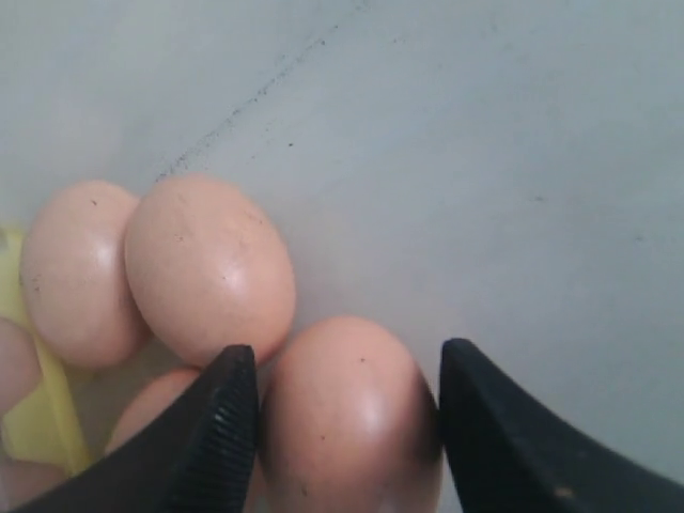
Is the spot at pixel column 548, row 169 nearer the camera than the spot at pixel column 386, row 444 is?
A: Yes B: No
=> B: No
how far is the spot at pixel column 548, row 169 from the spot at pixel column 344, row 369 in real life
A: 3 inches B: 2 inches
=> A: 3 inches
Assess if the spot at pixel column 35, row 51 is at a larger distance from the camera than the spot at pixel column 344, row 369.
A: No B: Yes
=> B: Yes
